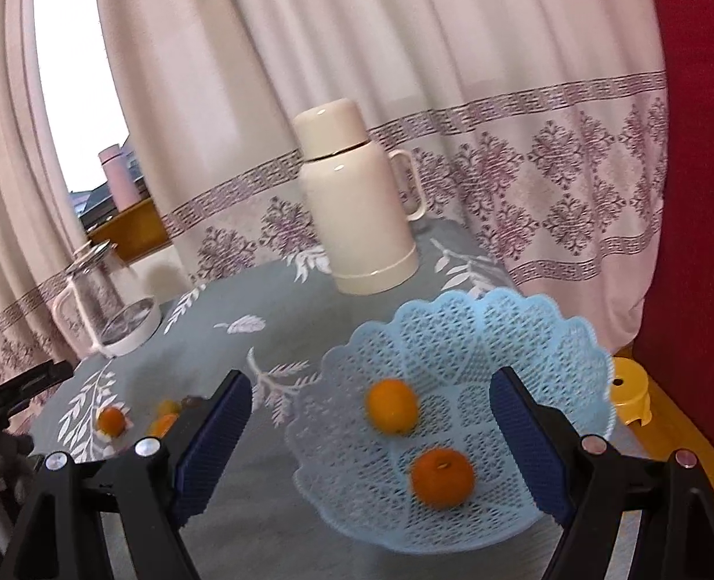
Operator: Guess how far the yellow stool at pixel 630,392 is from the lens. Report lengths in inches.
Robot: 28.7
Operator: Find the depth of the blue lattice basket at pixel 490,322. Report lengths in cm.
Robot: 28.0
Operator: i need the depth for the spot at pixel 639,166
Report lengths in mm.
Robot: 616
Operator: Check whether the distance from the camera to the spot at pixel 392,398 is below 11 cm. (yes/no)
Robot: no
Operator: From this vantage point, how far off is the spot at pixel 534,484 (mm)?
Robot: 74
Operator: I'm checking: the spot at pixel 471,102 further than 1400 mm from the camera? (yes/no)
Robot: no
